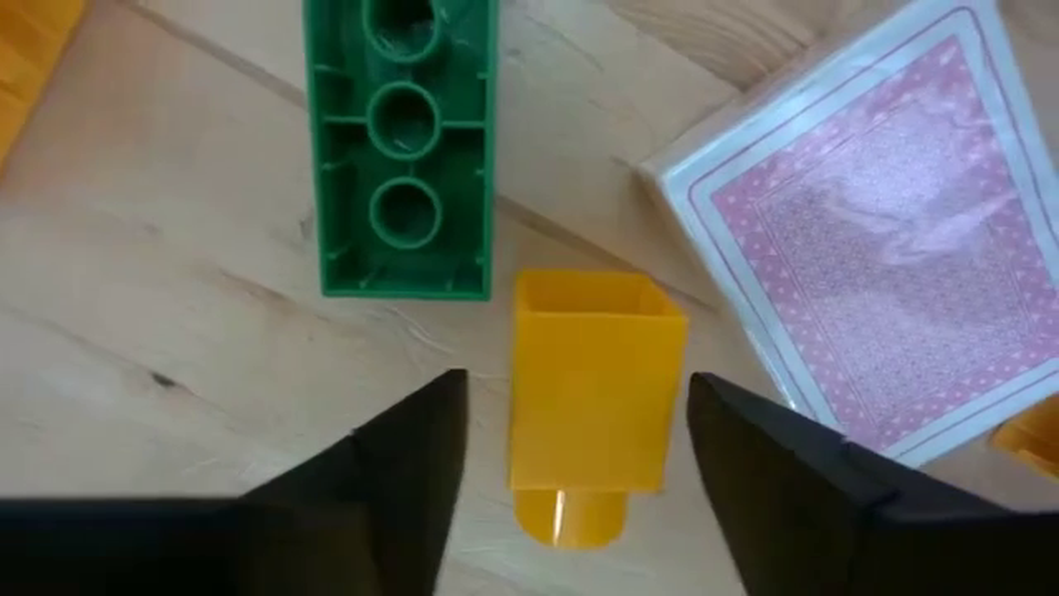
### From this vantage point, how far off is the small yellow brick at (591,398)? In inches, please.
3.8

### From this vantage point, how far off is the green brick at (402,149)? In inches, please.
3.7

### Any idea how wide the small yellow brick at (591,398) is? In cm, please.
3.0

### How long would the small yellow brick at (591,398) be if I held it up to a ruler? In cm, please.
5.9

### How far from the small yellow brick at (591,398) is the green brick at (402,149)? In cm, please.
5.6

